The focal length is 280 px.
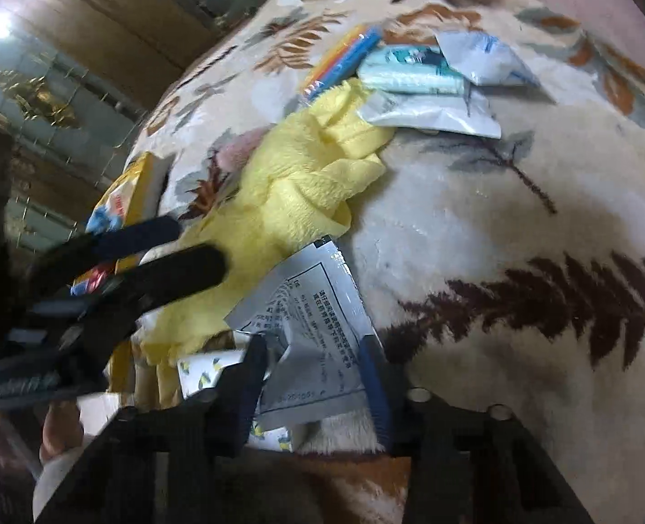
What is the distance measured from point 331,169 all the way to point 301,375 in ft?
0.31

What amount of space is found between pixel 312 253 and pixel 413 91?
12.4 centimetres

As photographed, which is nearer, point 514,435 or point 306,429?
point 514,435

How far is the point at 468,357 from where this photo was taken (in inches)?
3.94

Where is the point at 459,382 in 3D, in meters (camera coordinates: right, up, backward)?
(0.057, -0.049, -0.098)

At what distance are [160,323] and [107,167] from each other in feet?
4.34

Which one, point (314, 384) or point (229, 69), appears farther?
point (229, 69)

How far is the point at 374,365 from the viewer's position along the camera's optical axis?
9.5 cm

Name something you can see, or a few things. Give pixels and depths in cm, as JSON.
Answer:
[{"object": "teal pack", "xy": [407, 76], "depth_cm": 14.6}, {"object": "silver printed packet", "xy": [311, 317], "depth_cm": 12.1}]

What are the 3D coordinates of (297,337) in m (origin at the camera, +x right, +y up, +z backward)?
(-0.010, -0.031, -0.113)

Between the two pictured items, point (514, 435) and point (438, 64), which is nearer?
point (514, 435)

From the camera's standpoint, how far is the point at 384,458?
10.0 centimetres

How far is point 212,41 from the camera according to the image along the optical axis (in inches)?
29.58

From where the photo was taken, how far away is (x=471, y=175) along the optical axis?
0.13m

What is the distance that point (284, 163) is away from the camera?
0.398ft

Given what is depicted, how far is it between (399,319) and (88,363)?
0.12 m

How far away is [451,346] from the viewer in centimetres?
10.6

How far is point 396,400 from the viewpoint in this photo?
77 mm
